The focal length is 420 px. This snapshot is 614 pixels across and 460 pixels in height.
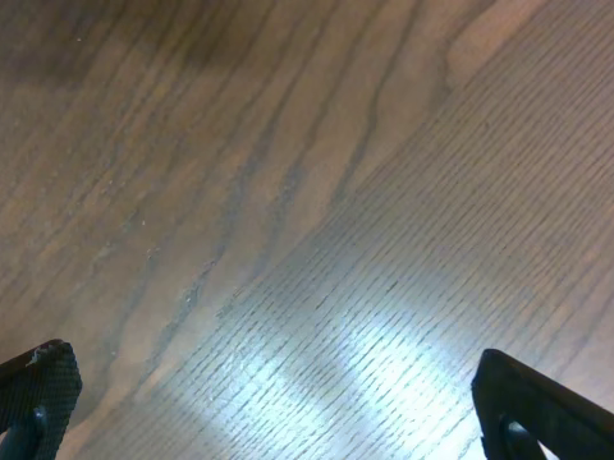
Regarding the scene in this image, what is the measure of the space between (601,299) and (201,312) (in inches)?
8.60

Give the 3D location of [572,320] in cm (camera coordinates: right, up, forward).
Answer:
(14.6, -5.0, 24.2)

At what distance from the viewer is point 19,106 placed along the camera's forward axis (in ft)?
0.561

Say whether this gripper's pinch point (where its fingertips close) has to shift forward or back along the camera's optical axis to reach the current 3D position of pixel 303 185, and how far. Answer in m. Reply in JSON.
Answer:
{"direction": "forward", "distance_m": 0.106}

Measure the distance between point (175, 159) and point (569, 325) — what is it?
23.0 centimetres

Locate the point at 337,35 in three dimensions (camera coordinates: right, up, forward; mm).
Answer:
(13, 88, 188)

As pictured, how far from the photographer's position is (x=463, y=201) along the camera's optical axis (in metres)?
0.216

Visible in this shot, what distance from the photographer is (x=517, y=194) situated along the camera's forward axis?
0.722 ft

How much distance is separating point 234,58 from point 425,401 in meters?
0.207

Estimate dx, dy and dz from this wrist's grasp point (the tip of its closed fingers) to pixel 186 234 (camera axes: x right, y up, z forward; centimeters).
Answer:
(-5.0, 3.2, 10.1)

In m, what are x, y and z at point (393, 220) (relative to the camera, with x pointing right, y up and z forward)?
(0.042, 0.005, 0.212)

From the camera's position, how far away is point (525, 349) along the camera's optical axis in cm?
24.2

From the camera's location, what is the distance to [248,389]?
0.718 ft

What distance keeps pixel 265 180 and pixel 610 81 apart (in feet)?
0.577

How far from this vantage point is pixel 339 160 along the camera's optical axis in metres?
0.200

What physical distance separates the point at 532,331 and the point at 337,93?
0.169 metres

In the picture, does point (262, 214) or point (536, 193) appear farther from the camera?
point (536, 193)

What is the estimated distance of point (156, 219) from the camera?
192 millimetres

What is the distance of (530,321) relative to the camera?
238 millimetres

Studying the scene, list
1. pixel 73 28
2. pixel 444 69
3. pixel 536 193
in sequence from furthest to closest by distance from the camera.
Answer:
pixel 536 193 > pixel 444 69 > pixel 73 28

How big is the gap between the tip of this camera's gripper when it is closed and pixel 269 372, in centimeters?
13.1

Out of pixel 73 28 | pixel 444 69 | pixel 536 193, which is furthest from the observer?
pixel 536 193

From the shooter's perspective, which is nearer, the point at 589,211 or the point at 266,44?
the point at 266,44

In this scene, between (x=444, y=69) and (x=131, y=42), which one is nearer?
(x=131, y=42)

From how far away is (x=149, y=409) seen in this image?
0.212 meters

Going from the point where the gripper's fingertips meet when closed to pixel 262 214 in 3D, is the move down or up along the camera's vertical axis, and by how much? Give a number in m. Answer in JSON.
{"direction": "up", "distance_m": 0.042}

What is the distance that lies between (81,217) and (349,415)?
175 mm
